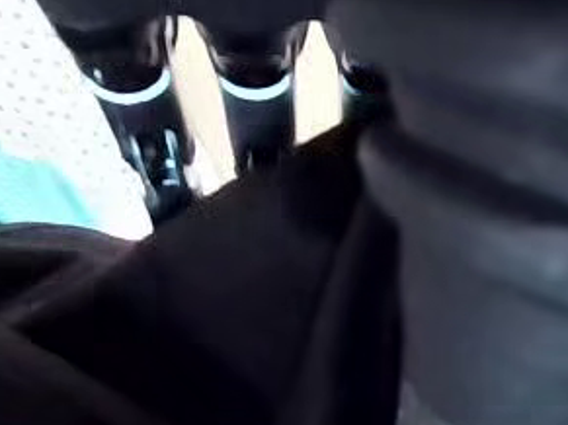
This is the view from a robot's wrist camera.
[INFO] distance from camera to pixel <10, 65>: 355 millimeters
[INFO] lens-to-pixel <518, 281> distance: 60 millimeters
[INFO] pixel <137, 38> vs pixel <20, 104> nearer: pixel <137, 38>
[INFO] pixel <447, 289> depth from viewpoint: 65 millimeters
